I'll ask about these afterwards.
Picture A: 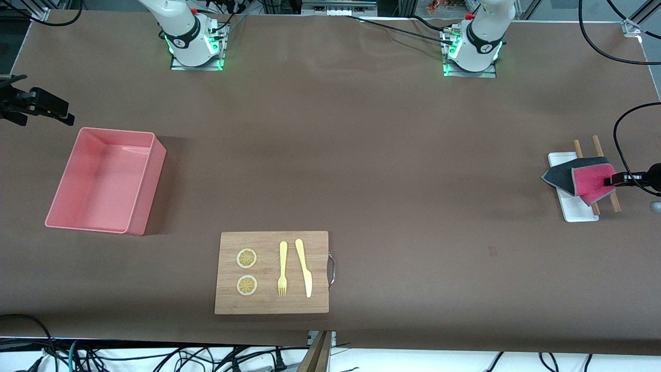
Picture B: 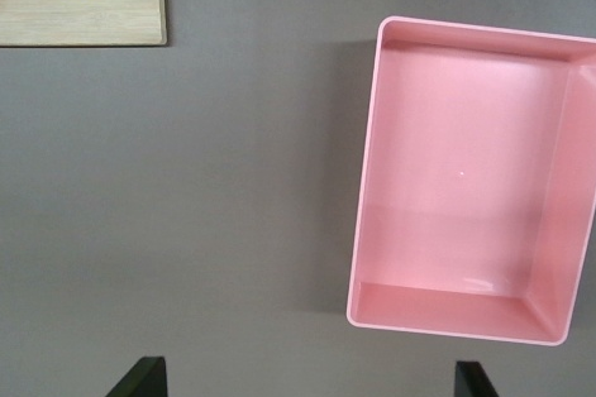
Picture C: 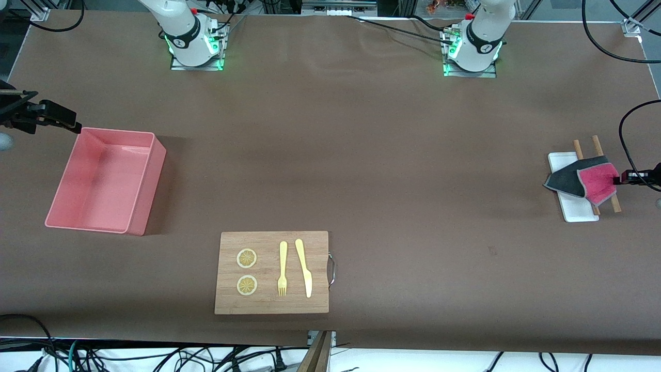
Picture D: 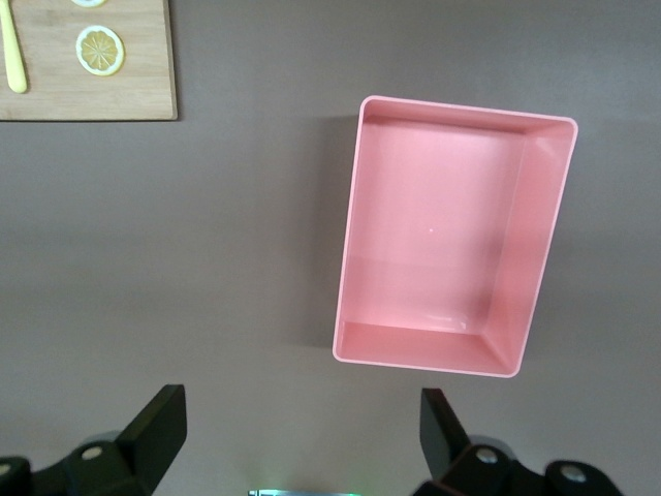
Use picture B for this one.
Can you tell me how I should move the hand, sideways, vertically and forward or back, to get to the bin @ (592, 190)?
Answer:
26.7 cm to the right, 2.2 cm up and 34.0 cm forward from the fingertips.
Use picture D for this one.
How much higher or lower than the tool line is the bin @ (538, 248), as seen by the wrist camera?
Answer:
Offset is 2.4 cm up.
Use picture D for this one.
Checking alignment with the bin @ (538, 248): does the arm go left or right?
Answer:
Right, judging by the image.
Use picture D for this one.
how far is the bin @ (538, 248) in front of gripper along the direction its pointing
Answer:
32.4 cm in the pointing direction.
